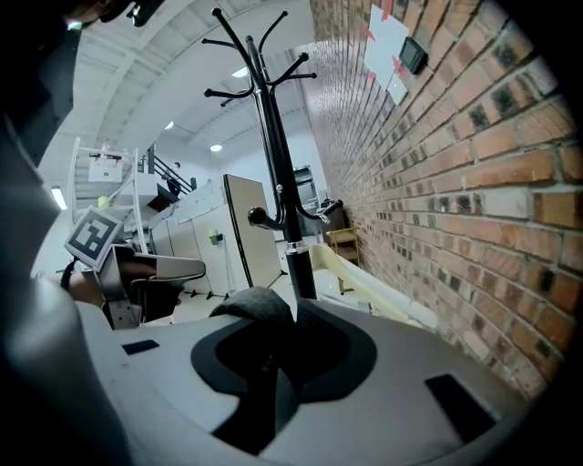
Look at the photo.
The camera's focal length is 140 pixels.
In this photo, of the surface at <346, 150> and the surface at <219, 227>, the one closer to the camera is the surface at <346, 150>.
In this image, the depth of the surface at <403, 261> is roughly fifty-nine centimetres.
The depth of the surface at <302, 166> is four hundred fifty-two centimetres.
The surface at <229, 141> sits four hundred eighty centimetres from the camera.
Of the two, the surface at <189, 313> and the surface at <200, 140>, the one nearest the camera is the surface at <189, 313>.
